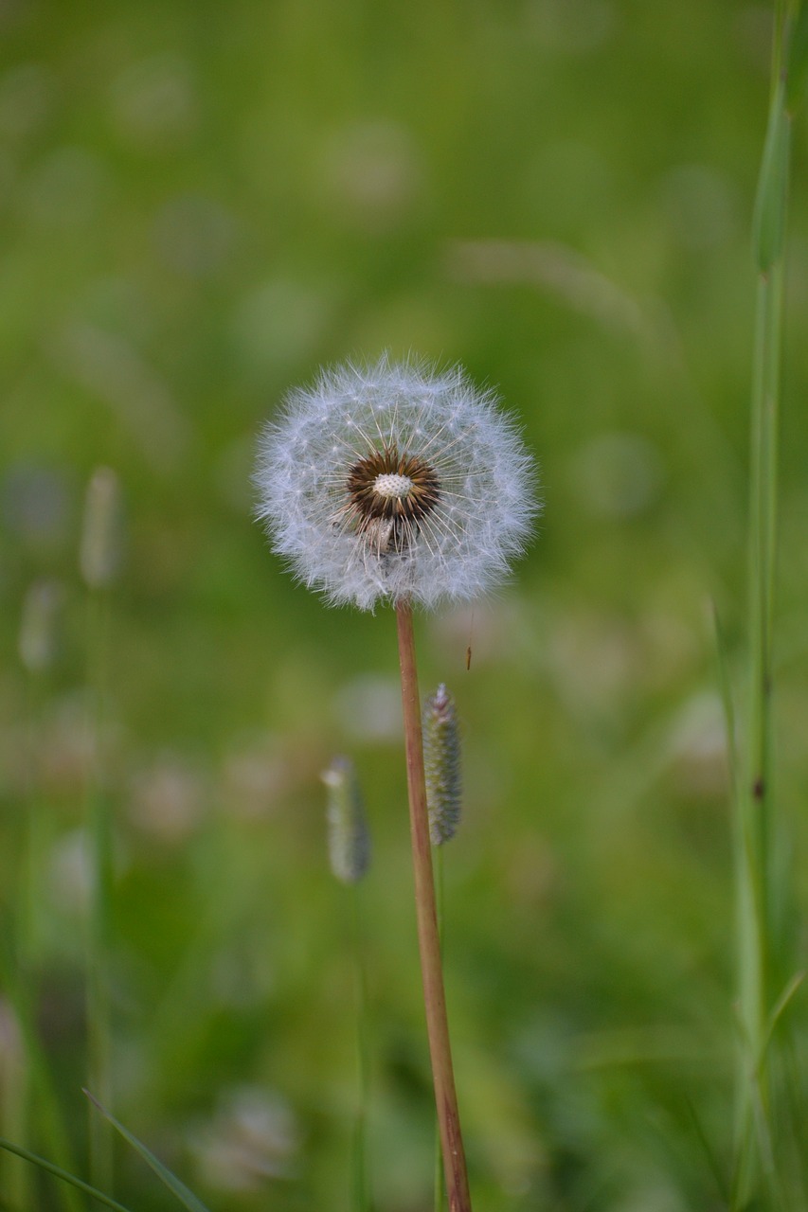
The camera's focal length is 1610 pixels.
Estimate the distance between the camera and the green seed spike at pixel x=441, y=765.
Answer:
Roughly 25.9 centimetres.
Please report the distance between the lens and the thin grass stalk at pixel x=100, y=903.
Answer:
Roughly 34.7 centimetres.
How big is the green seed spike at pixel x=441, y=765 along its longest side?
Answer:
Roughly 2.6 centimetres.
